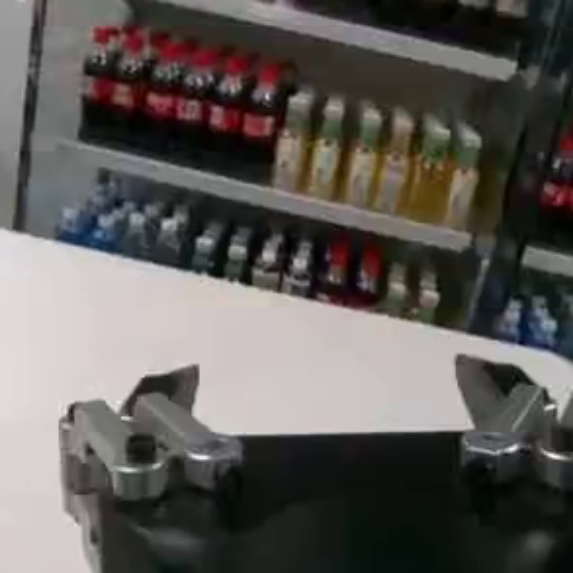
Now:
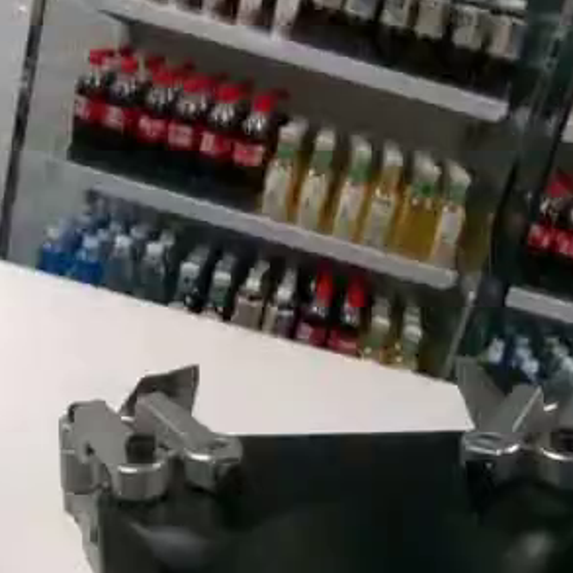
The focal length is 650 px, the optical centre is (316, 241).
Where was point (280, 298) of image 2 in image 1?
[296, 268]
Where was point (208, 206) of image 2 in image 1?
[221, 180]
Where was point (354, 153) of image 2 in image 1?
[364, 120]
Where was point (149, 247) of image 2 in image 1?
[164, 224]
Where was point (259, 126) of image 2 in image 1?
[267, 97]
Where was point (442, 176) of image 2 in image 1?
[453, 139]
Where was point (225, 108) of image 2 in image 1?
[233, 81]
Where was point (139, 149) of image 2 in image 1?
[149, 126]
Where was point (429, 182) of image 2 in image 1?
[440, 146]
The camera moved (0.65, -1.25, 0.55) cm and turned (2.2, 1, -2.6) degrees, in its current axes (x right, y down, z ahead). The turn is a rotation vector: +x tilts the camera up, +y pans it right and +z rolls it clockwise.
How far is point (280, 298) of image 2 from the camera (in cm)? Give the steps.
Same point in image 1: (296, 268)
Lens distortion: small
With the camera's turn undone = (296, 268) rotated by (-2.2, -1, 2.6) degrees = (283, 292)
Parallax in y = 292 - 298 = -6 px, too small to triangulate
Estimated depth ~ 139.2 cm
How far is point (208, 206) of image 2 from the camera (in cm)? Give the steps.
Same point in image 1: (221, 180)
Lens distortion: small
With the camera's turn undone = (221, 180) rotated by (-2.2, -1, 2.6) degrees = (212, 200)
Parallax in y = 200 - 206 = -6 px, too small to triangulate
Estimated depth ~ 132.5 cm
